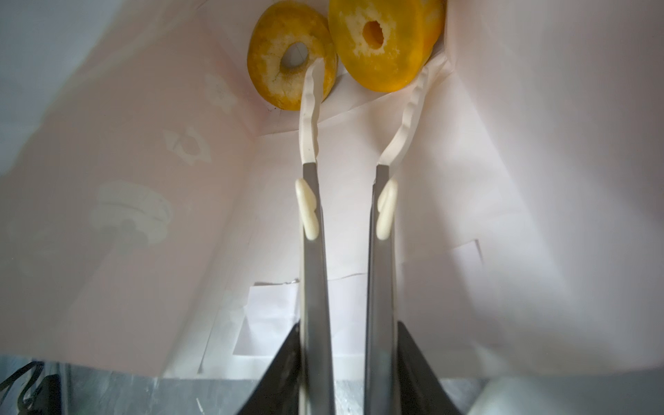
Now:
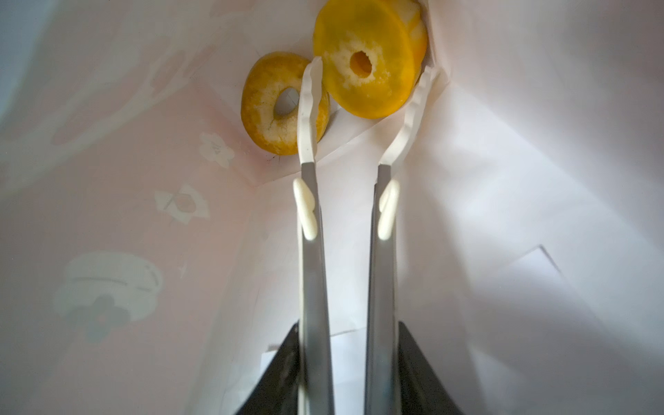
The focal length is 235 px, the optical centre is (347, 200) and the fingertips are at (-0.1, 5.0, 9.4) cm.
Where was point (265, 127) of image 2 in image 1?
[270, 78]
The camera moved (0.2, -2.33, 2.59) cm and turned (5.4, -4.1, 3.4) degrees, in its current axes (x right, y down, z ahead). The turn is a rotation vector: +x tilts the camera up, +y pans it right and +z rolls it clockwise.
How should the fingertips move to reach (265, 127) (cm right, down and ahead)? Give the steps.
Same point in image 1: (270, 78)
Lens distortion: small, but non-square pixels can throw off triangulation
Depth by eye ≈ 21.9 cm
Right of the camera ≈ -7.7 cm
Down from the camera ≈ -6.4 cm
From the fingertips = (right, down, depth) - fingertips = (-7.7, -6.4, 21.9) - (-0.1, 5.0, 9.4) = (-7.6, -11.4, 12.5) cm
Between the fingers? no
